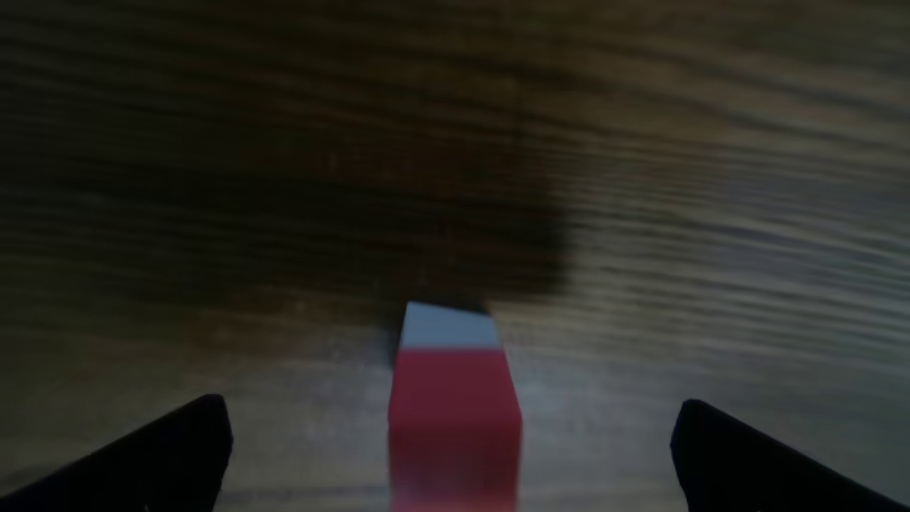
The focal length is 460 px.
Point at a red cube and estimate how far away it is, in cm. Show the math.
Pixel: (455, 406)
Endpoints: (390, 407), (519, 407)
Size in the image = 519 - 390 = 129 px
Physical size ~ 2.4 cm
Distance from the camera = focal length * physical size / size in the image = 460 * 2.4 / 129 = 8.6 cm
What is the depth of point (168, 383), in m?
0.140
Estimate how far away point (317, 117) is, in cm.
11.8
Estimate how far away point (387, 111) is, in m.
0.118
